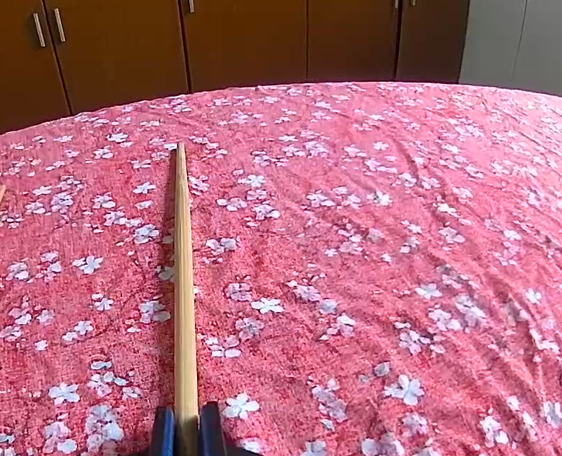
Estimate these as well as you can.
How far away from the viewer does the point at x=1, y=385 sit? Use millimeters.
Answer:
123 millimeters
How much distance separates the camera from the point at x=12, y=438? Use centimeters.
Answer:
10.8 centimeters
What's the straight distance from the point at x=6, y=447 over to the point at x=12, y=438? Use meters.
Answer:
0.004 meters
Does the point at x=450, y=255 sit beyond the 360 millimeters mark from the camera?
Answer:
no
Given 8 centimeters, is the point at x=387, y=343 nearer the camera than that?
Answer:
no
